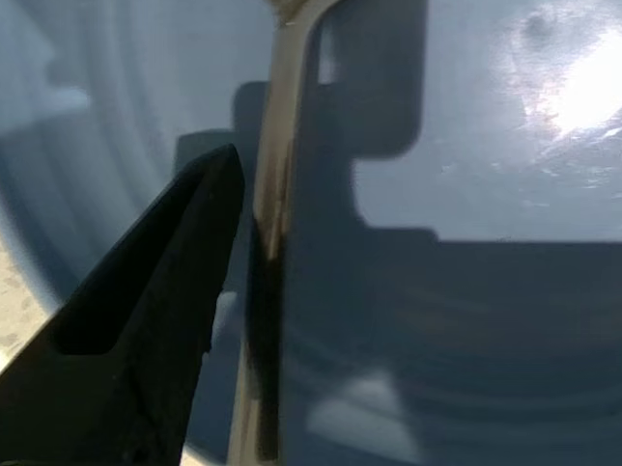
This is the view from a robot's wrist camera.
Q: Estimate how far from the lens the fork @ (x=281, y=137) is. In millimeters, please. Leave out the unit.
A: 119
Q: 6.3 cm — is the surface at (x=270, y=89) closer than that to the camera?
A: No.
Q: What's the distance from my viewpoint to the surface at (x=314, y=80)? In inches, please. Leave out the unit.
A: 4.6
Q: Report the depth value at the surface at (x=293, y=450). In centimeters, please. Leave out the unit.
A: 13.8
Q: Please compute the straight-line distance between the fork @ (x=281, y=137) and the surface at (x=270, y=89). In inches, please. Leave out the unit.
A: 0.4
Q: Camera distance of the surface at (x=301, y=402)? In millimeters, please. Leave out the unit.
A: 136
